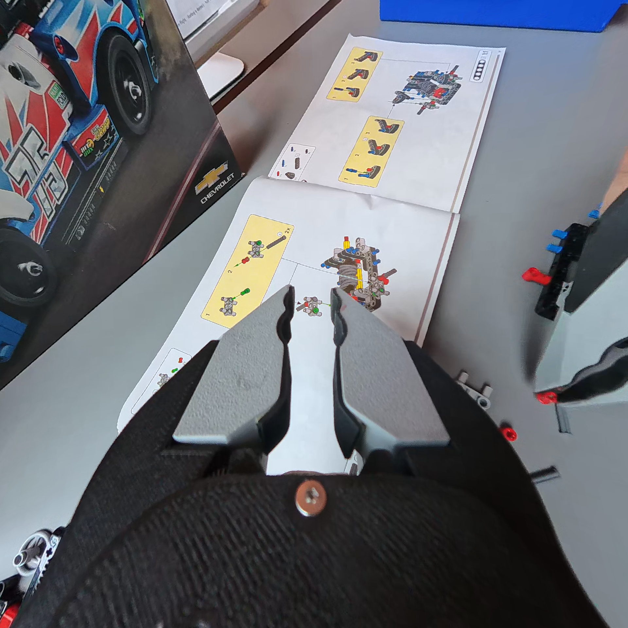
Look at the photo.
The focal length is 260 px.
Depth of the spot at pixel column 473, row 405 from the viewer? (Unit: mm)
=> About 72 mm
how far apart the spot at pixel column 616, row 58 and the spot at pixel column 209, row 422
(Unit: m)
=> About 0.508 m
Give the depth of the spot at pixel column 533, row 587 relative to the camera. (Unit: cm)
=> About 4.0 cm
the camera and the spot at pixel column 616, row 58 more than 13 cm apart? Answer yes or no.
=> Yes
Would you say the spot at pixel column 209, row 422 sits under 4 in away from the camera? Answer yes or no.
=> Yes
